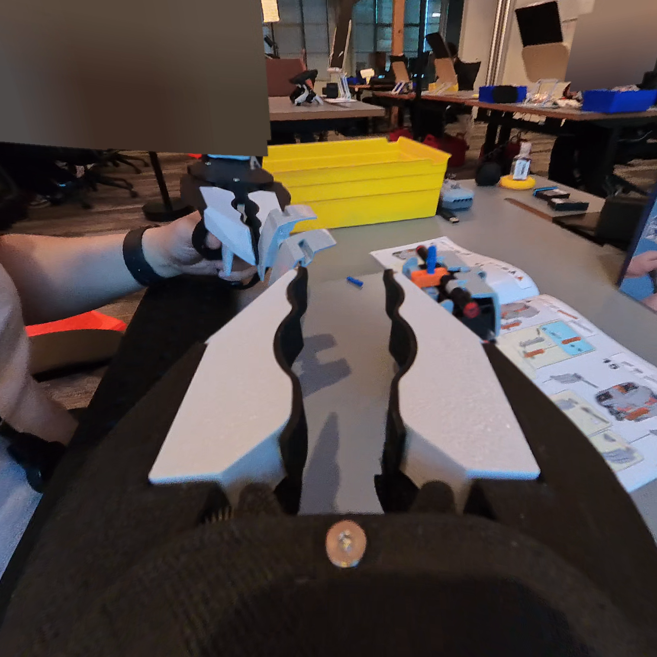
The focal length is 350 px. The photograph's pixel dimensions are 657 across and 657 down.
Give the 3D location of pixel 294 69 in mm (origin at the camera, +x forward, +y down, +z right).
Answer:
(2367, -1868, -235)

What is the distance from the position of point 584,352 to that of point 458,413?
293mm

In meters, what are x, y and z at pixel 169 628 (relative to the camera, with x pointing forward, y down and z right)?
(0.047, 0.036, -0.019)

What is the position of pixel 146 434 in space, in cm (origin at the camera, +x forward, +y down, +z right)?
(7.5, 2.1, -3.6)

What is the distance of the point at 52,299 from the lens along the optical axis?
0.388 meters

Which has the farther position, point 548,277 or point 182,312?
point 548,277

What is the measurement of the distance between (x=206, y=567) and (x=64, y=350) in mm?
537

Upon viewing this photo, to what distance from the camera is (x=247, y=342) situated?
9.6cm

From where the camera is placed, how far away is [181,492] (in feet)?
0.213

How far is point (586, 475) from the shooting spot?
0.203 feet

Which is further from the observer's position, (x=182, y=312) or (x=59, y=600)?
(x=182, y=312)

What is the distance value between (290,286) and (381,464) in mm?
158

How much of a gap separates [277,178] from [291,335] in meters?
0.443

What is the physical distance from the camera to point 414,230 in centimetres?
54.1

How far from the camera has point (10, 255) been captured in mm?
369

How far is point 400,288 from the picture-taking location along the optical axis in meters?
0.116

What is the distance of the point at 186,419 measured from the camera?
0.253 ft

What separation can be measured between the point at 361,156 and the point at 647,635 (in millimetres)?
747

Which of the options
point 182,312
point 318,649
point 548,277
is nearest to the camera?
point 318,649

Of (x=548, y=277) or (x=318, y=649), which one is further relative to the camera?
(x=548, y=277)

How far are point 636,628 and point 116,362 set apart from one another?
1.083ft

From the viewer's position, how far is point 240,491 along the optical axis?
6.8 centimetres

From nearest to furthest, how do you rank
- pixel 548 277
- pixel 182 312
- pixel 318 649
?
pixel 318 649
pixel 182 312
pixel 548 277
